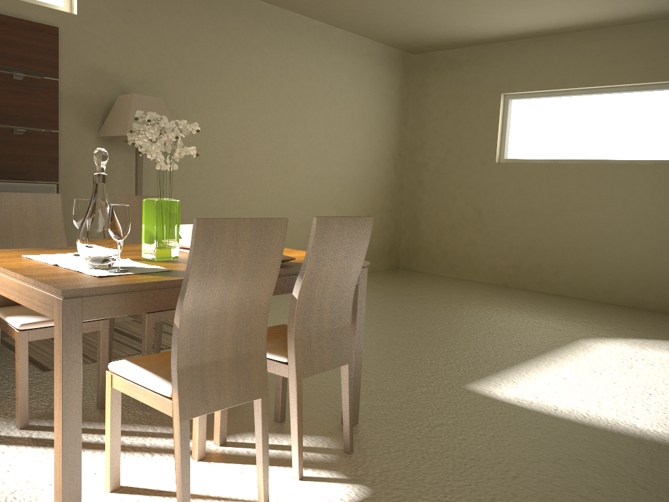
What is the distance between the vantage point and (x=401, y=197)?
8.17m

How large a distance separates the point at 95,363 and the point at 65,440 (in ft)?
6.09

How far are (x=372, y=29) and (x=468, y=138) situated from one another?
185 cm

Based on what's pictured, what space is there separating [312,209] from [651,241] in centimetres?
371

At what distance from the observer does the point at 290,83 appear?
6414 millimetres

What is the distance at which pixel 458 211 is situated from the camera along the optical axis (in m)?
7.64

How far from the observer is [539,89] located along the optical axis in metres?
6.83

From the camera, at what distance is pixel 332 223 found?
7.12 ft

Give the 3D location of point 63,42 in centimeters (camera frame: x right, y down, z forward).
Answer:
(-216, -166, 461)

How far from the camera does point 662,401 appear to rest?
3348mm

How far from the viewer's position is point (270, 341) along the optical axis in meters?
2.38

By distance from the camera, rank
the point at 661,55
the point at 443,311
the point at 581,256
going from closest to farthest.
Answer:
the point at 443,311 → the point at 661,55 → the point at 581,256

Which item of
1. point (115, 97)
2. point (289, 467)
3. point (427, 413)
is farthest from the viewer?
point (115, 97)

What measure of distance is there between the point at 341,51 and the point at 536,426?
530cm

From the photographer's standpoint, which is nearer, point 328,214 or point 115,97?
point 115,97

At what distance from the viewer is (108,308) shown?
1795mm

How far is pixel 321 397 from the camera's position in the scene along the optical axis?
312cm

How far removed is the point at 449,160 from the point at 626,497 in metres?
5.87

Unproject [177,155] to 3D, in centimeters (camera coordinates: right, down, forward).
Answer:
(-64, -39, 237)

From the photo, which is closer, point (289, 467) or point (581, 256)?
point (289, 467)

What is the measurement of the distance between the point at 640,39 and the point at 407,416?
5.23 m

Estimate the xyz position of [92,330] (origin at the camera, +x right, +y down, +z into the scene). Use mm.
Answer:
(-1140, 374, 2730)

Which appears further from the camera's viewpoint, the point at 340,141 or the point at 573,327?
the point at 340,141
